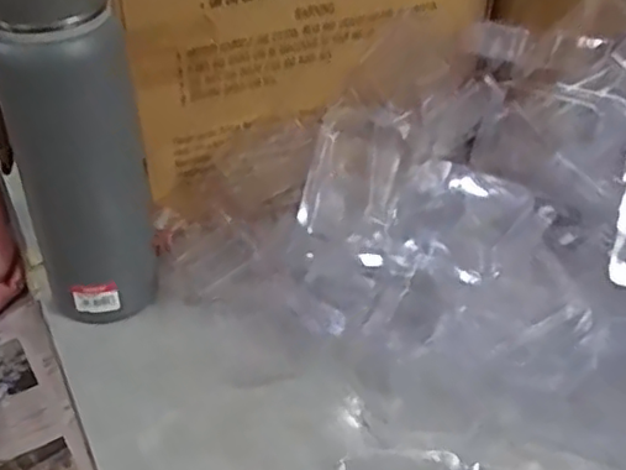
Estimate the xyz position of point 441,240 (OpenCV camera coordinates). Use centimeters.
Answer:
(8.3, 0.4, 50.8)

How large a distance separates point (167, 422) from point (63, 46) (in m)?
0.241

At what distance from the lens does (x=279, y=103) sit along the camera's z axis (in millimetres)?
585

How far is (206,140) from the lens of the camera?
0.576 metres

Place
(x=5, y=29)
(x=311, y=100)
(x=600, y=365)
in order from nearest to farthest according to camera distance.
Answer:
(x=5, y=29), (x=600, y=365), (x=311, y=100)

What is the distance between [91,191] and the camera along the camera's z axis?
543 mm

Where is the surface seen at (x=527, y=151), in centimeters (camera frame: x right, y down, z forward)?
(14.4, -5.6, 53.9)

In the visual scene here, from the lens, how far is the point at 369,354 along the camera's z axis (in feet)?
1.633

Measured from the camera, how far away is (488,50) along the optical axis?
0.532 m

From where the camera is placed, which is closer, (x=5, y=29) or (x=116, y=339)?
(x=5, y=29)

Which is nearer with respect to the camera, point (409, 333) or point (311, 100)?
point (409, 333)

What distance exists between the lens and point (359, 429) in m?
0.462

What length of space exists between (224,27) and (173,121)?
0.078m

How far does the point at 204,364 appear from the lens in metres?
0.506

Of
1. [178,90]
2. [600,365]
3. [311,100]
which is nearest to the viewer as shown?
[600,365]

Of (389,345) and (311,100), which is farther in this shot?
(311,100)

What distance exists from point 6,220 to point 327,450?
73.3 cm

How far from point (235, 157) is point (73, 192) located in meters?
0.134

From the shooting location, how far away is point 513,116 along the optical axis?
1.767 feet

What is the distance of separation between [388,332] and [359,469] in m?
0.100

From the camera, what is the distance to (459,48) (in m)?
0.530

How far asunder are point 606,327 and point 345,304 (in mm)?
161

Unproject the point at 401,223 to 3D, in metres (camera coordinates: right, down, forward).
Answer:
(0.059, -0.007, 0.520)
